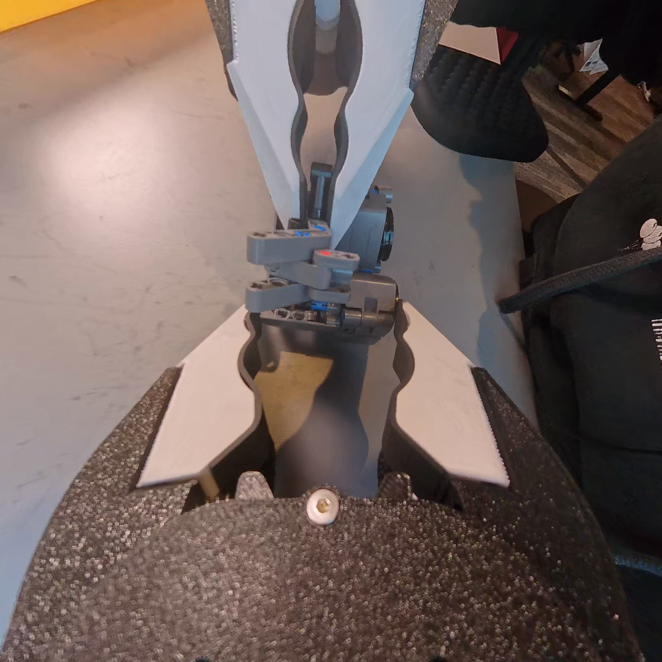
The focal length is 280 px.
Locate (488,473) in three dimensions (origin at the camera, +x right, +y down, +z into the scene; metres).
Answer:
(0.035, 0.032, 0.062)

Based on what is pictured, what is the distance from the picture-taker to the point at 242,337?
0.343ft

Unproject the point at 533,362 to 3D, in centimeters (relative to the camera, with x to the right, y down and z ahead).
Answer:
(15.2, 2.3, 20.9)

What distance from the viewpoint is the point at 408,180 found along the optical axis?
0.772ft

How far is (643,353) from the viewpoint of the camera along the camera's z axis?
0.14 m

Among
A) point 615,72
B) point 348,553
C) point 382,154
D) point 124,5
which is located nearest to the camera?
point 348,553

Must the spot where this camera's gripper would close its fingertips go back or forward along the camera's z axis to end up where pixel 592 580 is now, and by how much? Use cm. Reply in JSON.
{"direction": "back", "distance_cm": 10.6}

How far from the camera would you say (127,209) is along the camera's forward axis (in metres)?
0.15

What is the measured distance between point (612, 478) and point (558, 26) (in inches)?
12.92

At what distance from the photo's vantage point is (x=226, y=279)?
155 mm

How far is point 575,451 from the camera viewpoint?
17.0 centimetres

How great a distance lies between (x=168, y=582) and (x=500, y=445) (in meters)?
0.07

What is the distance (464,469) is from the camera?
0.06m

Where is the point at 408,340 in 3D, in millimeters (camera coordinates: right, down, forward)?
(29, 4, 104)

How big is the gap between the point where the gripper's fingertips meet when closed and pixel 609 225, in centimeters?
18.1

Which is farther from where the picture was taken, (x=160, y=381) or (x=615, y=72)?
(x=615, y=72)

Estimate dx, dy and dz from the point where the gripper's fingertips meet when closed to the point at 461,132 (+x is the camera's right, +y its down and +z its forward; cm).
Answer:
(12.3, -17.3, 10.9)

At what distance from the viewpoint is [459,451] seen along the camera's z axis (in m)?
0.07

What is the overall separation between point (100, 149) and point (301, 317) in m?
0.15

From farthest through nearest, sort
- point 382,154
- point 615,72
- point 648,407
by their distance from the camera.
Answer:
point 615,72 → point 648,407 → point 382,154

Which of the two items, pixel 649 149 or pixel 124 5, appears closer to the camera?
pixel 649 149

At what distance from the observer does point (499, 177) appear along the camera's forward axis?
0.940ft

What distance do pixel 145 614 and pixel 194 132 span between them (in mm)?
224

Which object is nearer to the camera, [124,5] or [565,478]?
[565,478]

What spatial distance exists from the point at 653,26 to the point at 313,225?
32.4cm

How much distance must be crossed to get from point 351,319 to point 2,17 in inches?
9.60

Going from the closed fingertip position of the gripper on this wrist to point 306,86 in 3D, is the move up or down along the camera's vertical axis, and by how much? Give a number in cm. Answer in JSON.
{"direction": "up", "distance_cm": 9.2}
